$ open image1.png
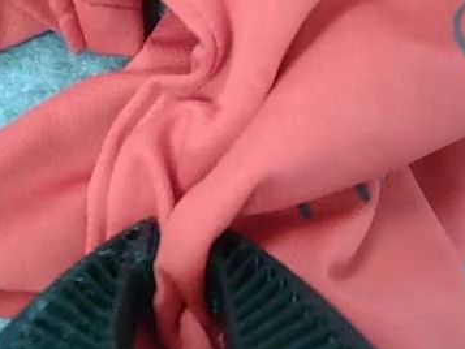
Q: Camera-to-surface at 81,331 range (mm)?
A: 96 mm.
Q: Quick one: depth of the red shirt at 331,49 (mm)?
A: 114 mm.
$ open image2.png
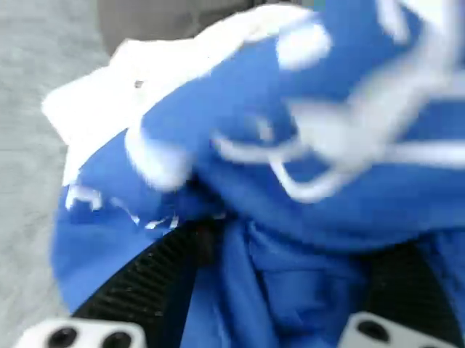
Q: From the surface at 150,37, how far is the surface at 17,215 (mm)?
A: 124 mm.
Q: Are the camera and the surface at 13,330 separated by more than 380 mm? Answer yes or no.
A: No.
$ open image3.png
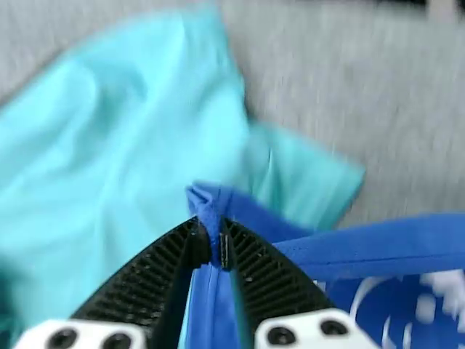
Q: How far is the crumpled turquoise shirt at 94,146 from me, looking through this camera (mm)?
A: 245 mm.
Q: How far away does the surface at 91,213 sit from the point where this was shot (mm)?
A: 230 mm.
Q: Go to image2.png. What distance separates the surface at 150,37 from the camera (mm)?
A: 182 mm.
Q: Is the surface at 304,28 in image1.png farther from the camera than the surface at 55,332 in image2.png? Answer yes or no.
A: Yes.
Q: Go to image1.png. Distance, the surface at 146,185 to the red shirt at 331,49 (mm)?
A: 47 mm.
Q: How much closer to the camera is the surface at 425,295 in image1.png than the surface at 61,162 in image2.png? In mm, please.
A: 52 mm.
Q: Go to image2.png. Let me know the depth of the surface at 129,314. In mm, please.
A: 83 mm.
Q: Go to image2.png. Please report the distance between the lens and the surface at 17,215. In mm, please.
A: 187 mm.
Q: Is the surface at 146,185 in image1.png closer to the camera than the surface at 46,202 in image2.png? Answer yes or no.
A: Yes.
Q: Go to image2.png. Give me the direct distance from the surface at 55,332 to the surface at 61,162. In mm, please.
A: 130 mm.
